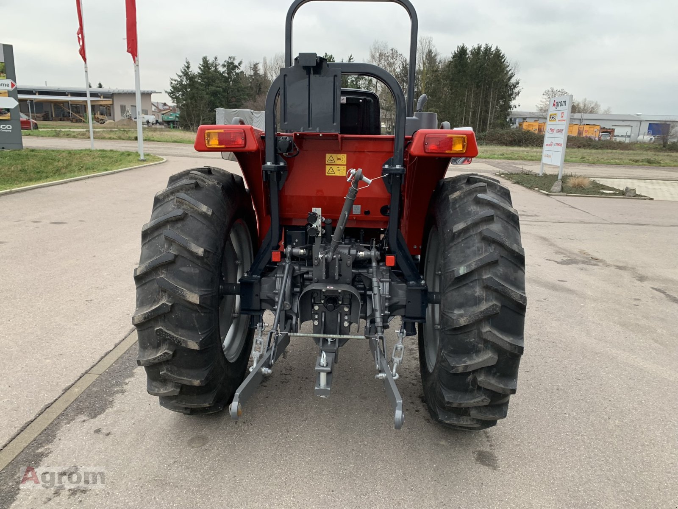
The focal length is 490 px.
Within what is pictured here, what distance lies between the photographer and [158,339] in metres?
2.62

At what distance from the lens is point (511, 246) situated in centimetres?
258

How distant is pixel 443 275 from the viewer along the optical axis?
2.70 metres

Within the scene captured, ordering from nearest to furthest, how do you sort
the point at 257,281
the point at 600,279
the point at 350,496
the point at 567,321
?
the point at 350,496
the point at 257,281
the point at 567,321
the point at 600,279

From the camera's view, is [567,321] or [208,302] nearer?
[208,302]

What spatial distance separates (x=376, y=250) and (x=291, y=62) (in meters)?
1.49

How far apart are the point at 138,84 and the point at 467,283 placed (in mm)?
17768

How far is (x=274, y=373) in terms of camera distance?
12.3 ft

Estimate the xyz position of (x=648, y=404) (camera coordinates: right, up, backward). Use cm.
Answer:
(220, -107, -352)

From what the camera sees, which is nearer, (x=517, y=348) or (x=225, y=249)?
(x=517, y=348)

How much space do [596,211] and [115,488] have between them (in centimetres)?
1266

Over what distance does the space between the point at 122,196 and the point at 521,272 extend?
434 inches

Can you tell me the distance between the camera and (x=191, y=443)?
2889 mm

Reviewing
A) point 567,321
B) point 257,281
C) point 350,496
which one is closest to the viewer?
point 350,496

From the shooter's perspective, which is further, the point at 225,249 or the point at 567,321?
the point at 567,321

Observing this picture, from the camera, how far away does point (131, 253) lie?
6.88m

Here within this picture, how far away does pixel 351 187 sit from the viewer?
270cm

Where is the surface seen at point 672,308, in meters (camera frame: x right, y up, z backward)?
(3.78, -0.61, -5.58)

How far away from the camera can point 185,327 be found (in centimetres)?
263

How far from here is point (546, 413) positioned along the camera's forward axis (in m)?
3.34

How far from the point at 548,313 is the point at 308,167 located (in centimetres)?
342

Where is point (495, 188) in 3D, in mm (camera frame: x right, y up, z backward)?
(920, 388, -2904)

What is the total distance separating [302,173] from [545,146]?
16.8m
